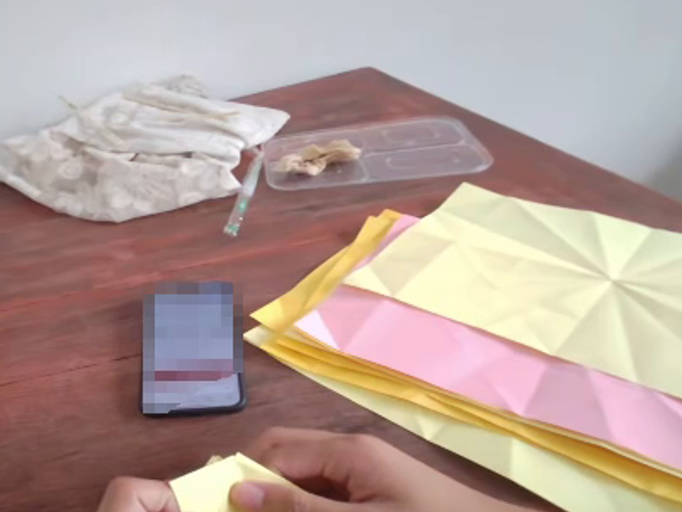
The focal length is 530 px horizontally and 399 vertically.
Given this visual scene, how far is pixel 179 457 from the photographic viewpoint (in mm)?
315

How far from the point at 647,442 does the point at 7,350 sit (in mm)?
426

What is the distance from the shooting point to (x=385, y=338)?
1.277 ft

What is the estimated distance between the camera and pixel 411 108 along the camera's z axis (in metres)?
0.746

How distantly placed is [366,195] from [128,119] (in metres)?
0.333

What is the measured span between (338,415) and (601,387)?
14.7cm

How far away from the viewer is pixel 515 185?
59.6 centimetres

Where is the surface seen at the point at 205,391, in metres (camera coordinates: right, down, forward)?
(-0.087, 0.121, 0.342)

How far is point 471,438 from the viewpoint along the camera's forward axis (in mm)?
346

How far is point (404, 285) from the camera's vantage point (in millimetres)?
436

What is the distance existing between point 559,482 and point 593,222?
0.289 metres

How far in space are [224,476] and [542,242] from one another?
0.356 metres

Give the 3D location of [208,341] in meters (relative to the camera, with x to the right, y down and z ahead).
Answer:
(-0.096, 0.084, 0.384)

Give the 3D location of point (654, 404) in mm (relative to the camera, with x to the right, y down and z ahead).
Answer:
(161, 111, 365)

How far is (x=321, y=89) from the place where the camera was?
32.39 inches

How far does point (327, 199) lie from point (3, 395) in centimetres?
39.4

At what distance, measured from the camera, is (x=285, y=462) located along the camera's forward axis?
0.857 feet

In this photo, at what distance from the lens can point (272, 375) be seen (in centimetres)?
37.7
